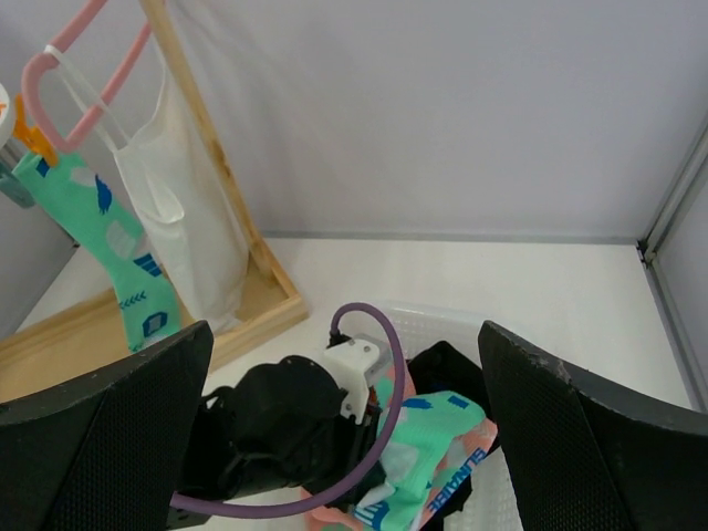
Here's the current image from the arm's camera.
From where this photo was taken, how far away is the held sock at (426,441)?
0.437 metres
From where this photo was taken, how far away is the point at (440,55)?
0.586 metres
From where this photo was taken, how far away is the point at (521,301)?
0.700 metres
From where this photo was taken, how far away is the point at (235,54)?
0.631 metres
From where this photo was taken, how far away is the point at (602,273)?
0.716 metres
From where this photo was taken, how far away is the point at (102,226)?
0.567 metres
